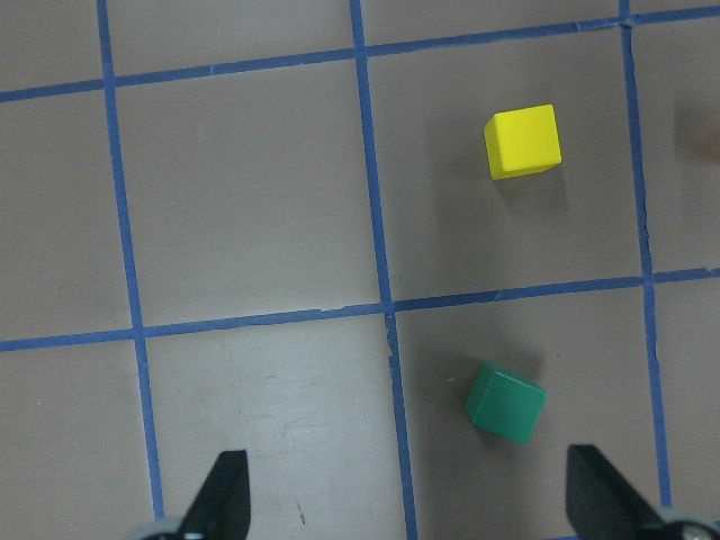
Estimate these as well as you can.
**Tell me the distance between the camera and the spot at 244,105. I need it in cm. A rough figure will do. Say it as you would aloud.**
Forty-eight centimetres.

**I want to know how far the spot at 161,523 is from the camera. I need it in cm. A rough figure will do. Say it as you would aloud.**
Fifty centimetres.

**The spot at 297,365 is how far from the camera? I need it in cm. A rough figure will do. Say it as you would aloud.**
Forty-nine centimetres.

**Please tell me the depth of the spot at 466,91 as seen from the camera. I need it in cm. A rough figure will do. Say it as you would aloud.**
Forty-eight centimetres.

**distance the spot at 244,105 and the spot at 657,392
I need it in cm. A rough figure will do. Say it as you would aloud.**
Forty-seven centimetres.

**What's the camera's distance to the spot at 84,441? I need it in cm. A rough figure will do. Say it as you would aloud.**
Fifty centimetres.

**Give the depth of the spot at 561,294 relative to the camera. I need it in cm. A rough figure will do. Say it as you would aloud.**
Forty-eight centimetres.

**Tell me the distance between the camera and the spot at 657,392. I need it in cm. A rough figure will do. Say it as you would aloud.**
Forty-eight centimetres.

